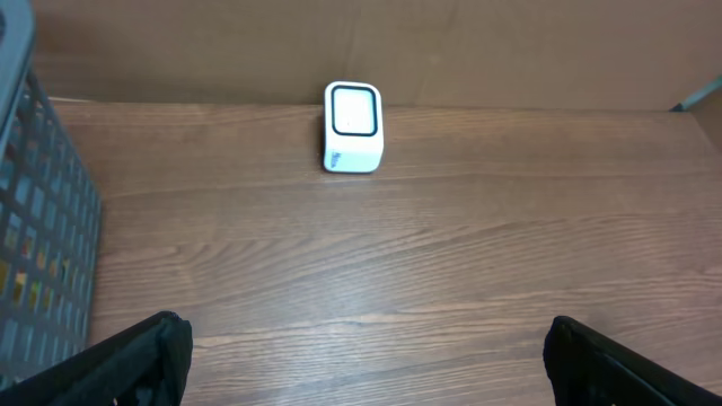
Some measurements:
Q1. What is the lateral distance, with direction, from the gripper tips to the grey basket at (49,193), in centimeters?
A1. Left: 28 cm.

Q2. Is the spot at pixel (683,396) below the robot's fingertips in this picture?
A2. Yes.

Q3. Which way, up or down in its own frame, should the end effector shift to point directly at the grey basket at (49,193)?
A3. Down.

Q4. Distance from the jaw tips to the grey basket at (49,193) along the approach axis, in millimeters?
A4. 220 mm.

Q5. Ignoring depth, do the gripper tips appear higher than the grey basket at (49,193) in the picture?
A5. No.

